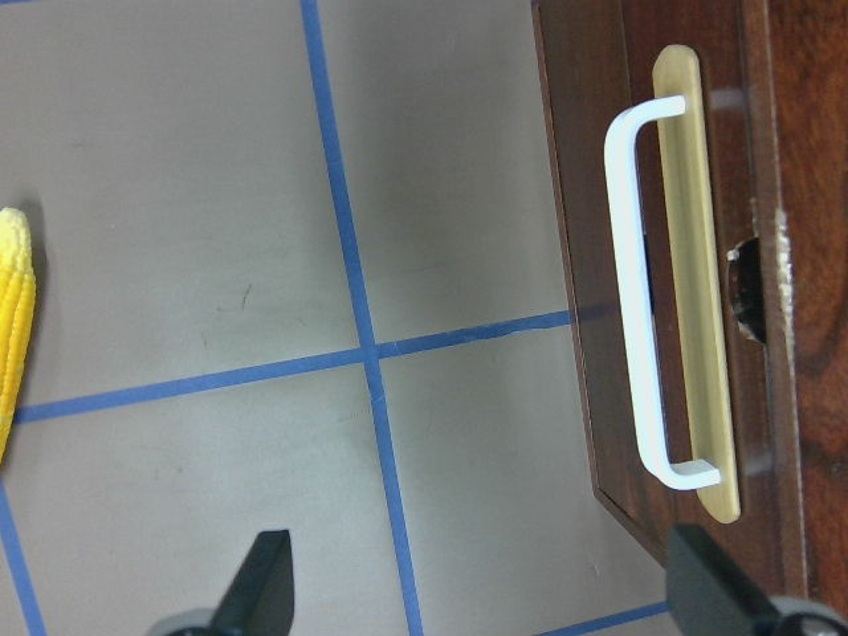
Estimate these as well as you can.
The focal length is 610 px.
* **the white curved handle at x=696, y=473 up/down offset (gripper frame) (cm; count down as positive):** 2
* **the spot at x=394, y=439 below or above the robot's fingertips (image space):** above
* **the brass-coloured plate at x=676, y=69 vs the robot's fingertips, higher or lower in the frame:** higher
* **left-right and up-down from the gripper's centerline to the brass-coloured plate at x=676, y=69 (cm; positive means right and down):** 9, -15
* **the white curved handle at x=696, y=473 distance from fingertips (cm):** 15
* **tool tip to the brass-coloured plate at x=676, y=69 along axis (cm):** 10
